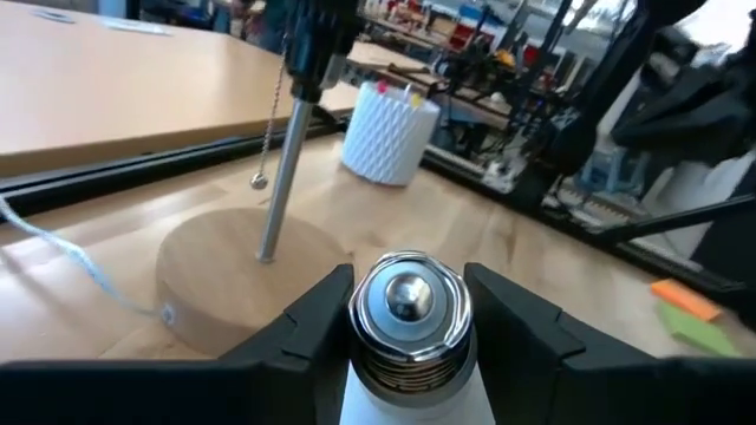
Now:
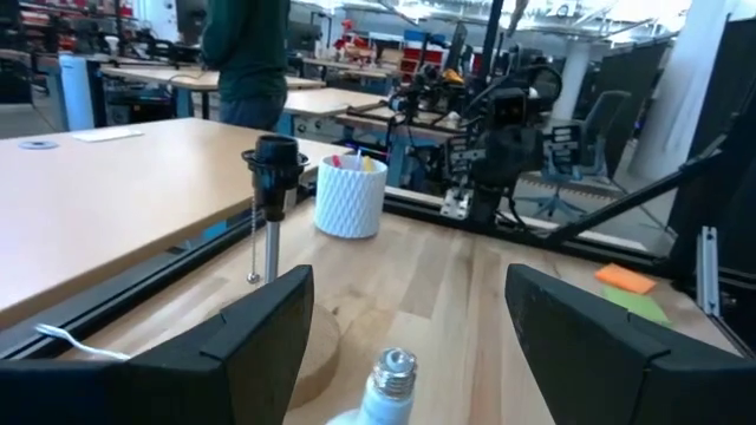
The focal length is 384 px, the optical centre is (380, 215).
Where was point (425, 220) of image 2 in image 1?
[464, 184]
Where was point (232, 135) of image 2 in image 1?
[265, 58]
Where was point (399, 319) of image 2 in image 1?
hidden
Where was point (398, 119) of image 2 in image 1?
[440, 87]
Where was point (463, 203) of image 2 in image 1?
[508, 177]
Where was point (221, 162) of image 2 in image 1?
[248, 79]
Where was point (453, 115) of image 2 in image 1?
[496, 96]
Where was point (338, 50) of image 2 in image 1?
[390, 8]
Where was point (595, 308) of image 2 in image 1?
on the gripper
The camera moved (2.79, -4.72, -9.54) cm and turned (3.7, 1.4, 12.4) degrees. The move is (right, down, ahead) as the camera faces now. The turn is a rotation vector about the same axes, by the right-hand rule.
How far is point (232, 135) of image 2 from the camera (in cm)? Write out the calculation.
Match in image 1: (265, 58)
Lens distortion: small
Without the rotation = (265, 58) rotated by (-3.7, -1.4, -12.4) degrees = (229, 114)
Disparity in y = 114 - 135 = -21 px
Pixels from centre = 114 - 215 = -101 px
Depth = (focal length · move down - pixels from centre · move ahead) / disparity = (384 · (-4.72) - (-101) · (-9.54)) / (-21) = (-1812.48 - 963.54) / (-21) = -2776.02 / (-21) = 132.2 cm
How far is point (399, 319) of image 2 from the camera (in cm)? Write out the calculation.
Match in image 1: hidden, so can't triangulate
Estimated depth ≈ 47.2 cm
